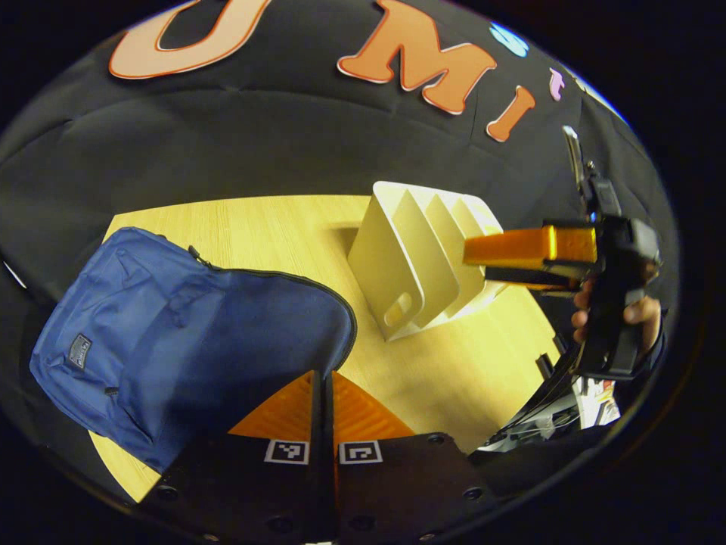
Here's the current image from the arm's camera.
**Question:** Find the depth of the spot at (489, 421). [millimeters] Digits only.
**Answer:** 372

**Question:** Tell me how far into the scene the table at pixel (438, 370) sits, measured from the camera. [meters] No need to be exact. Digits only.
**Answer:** 0.42

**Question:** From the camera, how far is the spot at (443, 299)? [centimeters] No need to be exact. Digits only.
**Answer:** 41

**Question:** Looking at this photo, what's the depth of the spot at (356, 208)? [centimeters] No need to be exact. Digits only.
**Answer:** 67

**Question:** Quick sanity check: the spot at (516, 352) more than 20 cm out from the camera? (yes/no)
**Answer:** Yes

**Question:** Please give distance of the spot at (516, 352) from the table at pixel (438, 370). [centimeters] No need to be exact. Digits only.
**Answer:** 29

